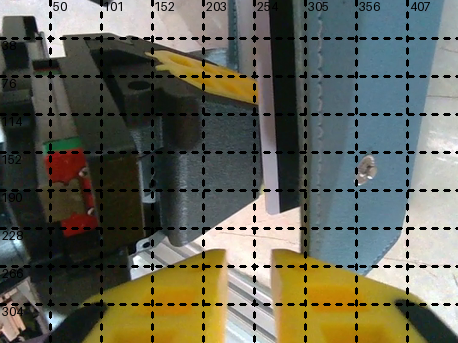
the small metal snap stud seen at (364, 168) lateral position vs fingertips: 0.033 m to the right.
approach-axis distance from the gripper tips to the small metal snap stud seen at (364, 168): 0.015 m.
